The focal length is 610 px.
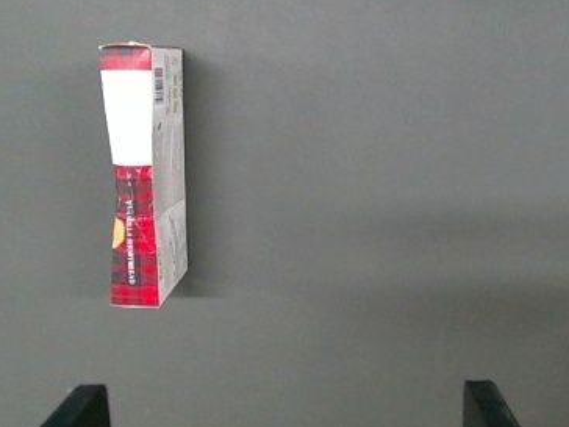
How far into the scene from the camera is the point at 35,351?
61.2cm

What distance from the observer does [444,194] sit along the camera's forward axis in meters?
0.547

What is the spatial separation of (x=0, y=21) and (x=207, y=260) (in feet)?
0.902

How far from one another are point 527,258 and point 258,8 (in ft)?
1.097

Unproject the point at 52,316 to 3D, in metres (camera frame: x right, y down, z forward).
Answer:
(-0.221, 0.098, 0.600)

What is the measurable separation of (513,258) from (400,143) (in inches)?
6.07

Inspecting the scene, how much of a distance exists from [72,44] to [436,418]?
492 millimetres

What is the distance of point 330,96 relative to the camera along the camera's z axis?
532 mm

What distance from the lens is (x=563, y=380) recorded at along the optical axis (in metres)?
0.585

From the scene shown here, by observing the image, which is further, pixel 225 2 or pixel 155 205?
pixel 225 2

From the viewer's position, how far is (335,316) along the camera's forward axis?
1.915ft

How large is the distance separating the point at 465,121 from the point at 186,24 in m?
0.258

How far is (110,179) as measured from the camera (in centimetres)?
57.2

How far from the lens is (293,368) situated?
23.55 inches

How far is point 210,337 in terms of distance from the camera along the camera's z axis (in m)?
0.596

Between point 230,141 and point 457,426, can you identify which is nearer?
point 230,141

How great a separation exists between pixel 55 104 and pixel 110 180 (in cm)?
8.2

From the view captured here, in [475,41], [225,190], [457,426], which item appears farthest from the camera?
[457,426]

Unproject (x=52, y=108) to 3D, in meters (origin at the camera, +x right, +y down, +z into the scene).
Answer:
(-0.205, -0.093, 0.549)

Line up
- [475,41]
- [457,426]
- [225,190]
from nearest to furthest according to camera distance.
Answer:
[475,41]
[225,190]
[457,426]

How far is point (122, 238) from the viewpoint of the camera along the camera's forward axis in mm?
483

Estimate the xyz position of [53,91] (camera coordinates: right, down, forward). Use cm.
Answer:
(-20.2, -10.8, 54.5)
